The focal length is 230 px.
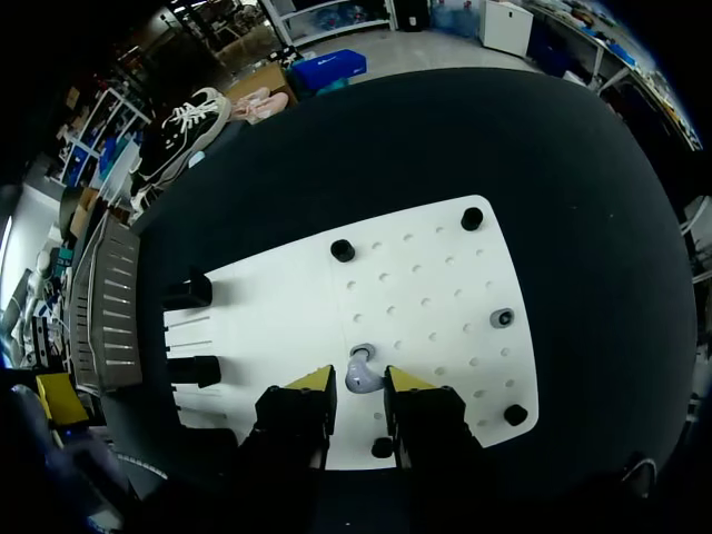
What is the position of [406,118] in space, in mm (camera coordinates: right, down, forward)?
(40, -142, 170)

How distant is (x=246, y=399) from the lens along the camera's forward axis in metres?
0.139

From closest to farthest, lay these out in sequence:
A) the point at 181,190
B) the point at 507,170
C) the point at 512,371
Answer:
the point at 512,371
the point at 507,170
the point at 181,190

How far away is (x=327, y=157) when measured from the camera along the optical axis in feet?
0.576

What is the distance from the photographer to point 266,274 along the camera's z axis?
0.154 meters

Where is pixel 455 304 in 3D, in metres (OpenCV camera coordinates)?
(0.054, 0.014, 0.125)

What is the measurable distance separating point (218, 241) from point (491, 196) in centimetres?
22.6

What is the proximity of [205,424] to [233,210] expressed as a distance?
0.196m

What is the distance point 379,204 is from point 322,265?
0.189 feet

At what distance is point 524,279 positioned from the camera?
0.405ft

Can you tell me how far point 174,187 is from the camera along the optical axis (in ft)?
0.772

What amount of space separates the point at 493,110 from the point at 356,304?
0.721ft

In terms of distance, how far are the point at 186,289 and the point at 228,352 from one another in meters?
0.057

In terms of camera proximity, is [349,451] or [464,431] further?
[349,451]

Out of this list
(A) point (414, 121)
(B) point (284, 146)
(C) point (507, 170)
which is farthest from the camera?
(B) point (284, 146)

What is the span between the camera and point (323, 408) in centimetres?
7.2

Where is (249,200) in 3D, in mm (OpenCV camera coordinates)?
(-99, -70, 184)

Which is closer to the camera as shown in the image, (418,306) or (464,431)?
(464,431)

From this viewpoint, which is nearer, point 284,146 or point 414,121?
point 414,121

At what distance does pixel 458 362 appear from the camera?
4.63 inches

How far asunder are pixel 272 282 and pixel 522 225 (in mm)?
177

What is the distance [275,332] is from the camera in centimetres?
14.4

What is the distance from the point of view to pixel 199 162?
0.229 meters
